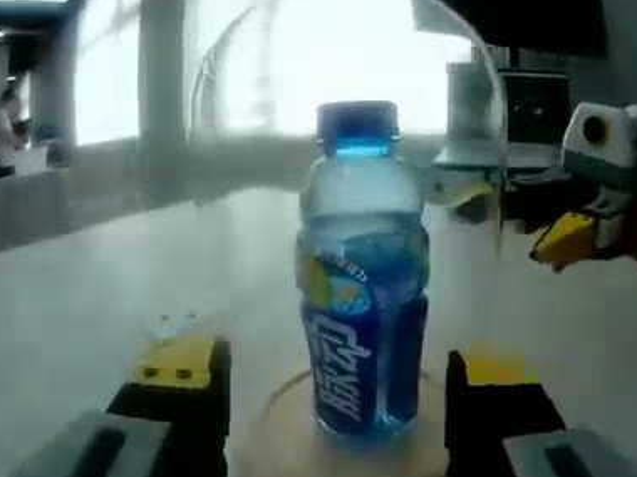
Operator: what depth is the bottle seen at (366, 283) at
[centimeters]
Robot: 15.9 centimeters
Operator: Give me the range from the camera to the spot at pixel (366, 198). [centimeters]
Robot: 15.1 centimeters
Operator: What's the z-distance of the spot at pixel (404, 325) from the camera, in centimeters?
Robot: 17.2 centimeters
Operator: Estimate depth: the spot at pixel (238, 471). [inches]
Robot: 8.0 inches
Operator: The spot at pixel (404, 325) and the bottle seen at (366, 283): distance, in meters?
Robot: 0.035 meters
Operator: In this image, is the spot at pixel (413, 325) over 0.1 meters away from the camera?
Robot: yes
